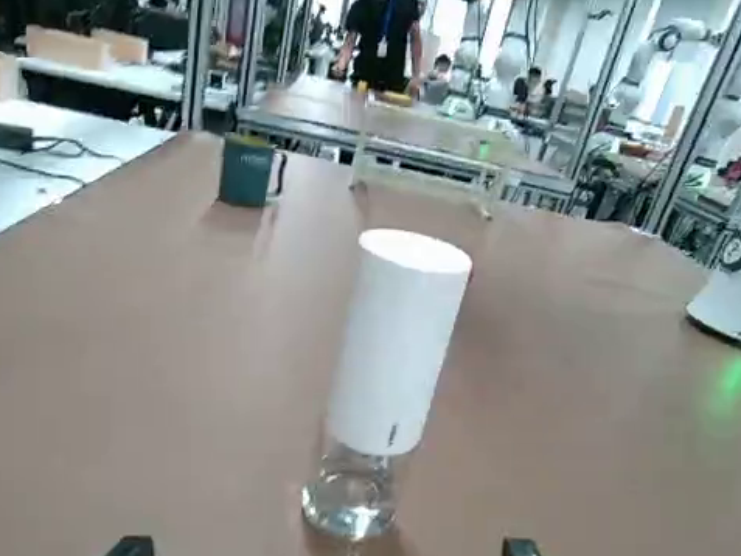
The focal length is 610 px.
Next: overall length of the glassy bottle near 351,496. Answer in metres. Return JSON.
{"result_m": 0.186}

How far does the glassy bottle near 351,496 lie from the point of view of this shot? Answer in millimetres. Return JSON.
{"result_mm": 357}

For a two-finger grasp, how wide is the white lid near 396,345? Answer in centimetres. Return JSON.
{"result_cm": 5.5}

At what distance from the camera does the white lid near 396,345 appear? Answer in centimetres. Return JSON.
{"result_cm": 31.2}

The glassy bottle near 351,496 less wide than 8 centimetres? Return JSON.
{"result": true}

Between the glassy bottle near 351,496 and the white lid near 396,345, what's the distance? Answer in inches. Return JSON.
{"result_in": 4.0}

